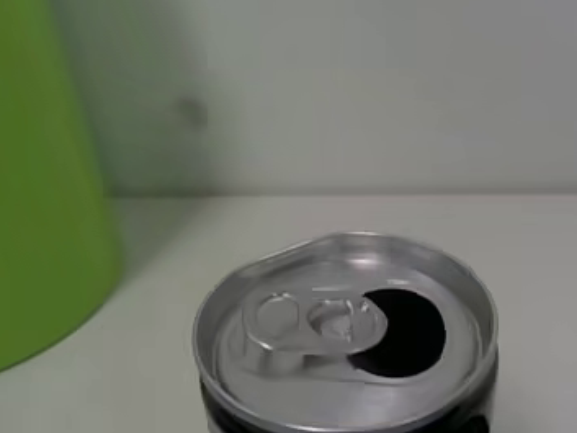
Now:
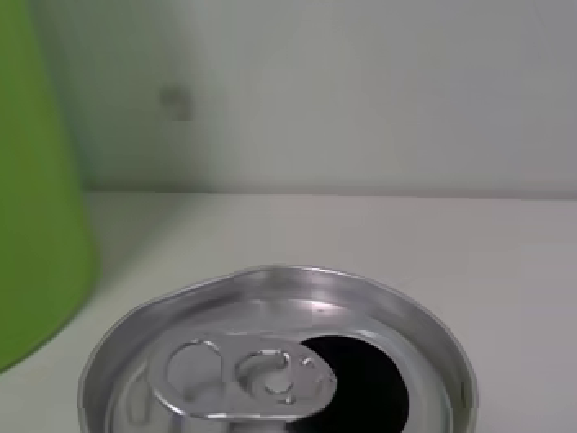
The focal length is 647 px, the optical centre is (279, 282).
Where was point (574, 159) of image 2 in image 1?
[559, 154]
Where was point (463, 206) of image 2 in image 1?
[456, 201]
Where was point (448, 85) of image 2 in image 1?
[438, 90]
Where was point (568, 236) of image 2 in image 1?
[553, 224]
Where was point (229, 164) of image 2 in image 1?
[240, 169]
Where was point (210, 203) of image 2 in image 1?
[223, 205]
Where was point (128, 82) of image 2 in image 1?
[145, 97]
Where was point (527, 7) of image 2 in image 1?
[506, 15]
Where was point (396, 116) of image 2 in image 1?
[391, 120]
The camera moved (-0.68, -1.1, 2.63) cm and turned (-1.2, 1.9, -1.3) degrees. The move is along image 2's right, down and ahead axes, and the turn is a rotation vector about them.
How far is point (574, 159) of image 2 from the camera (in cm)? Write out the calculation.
In image 1: (559, 154)
Lens distortion: small
Without the rotation = (559, 154) rotated by (1.2, -1.9, 1.3) degrees = (538, 148)
Shift in x = 538 - 574 = -36 px
Pixels from centre = 538 - 279 = 259 px
Depth = (focal length · move right - pixels from centre · move ahead) / shift = (647 · (-0.68) - 259 · 2.63) / (-36) = (-439.96 - 681.17) / (-36) = -1121.13 / (-36) = 31.1 cm
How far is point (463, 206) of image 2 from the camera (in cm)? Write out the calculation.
In image 1: (456, 201)
Lens distortion: small
Without the rotation = (456, 201) rotated by (1.2, -1.9, 1.3) degrees = (436, 192)
Shift in x = 436 - 463 = -27 px
Pixels from centre = 436 - 279 = 157 px
Depth = (focal length · move right - pixels from centre · move ahead) / shift = (647 · (-0.68) - 157 · 2.63) / (-27) = (-439.96 - 412.91) / (-27) = -852.87 / (-27) = 31.6 cm
